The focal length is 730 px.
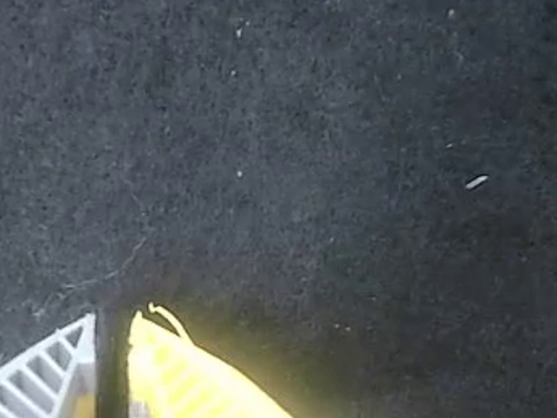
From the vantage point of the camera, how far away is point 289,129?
15.1cm

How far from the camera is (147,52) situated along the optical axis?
0.149 m

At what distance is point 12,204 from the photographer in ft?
0.474

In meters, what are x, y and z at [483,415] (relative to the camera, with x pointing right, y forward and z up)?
(0.040, 0.151, -0.041)

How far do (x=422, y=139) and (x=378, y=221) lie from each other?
19 millimetres

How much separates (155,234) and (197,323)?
0.020 meters

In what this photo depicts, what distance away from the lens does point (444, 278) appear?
15.2 cm

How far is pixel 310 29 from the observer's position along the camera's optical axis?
0.502ft

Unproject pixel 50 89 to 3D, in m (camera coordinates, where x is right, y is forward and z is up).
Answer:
(-0.046, 0.147, 0.025)

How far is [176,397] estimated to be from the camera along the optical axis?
106mm

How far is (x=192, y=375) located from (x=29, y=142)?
65 millimetres

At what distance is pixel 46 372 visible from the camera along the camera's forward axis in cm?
11.1

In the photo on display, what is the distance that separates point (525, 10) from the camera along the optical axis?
0.521ft

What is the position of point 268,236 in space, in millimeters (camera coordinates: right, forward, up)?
(-2, 149, -6)

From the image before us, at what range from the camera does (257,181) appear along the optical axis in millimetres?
150

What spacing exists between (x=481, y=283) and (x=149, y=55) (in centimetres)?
8.1

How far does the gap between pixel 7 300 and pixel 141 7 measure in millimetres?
66
